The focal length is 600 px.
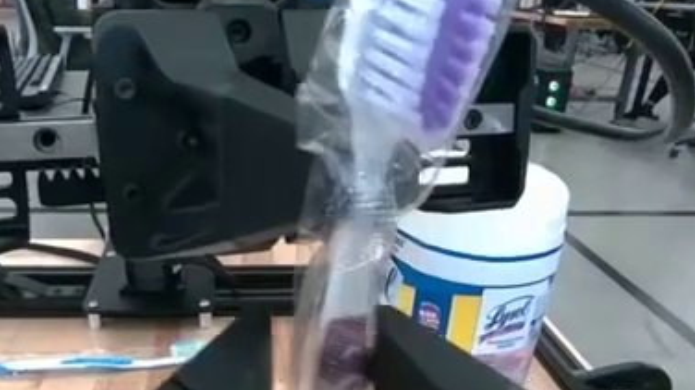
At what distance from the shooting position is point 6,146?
0.481 feet

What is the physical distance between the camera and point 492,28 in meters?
0.087

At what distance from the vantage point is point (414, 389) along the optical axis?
80 mm

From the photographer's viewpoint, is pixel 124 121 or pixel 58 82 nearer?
pixel 124 121

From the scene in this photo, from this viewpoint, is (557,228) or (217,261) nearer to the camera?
(557,228)

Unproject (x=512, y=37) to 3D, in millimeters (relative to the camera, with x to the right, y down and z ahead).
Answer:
(50, -48, 196)

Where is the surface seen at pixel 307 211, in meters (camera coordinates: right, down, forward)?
(-0.007, 0.003, 0.101)

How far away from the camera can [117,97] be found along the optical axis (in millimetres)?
141

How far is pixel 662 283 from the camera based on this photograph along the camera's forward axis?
266.5cm

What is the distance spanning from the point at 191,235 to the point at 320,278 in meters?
0.056

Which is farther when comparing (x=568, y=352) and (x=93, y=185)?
(x=568, y=352)

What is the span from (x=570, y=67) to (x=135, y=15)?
16.657 ft

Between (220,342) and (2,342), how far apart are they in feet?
1.710

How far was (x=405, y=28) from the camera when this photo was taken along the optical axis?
87mm

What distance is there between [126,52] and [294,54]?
0.042 metres

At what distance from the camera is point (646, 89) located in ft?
16.192

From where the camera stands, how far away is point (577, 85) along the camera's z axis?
17.849 ft

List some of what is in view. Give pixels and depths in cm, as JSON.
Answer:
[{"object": "wrapped toothbrush", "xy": [413, 2], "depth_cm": 8.6}, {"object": "tub", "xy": [479, 289], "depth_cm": 36.1}]
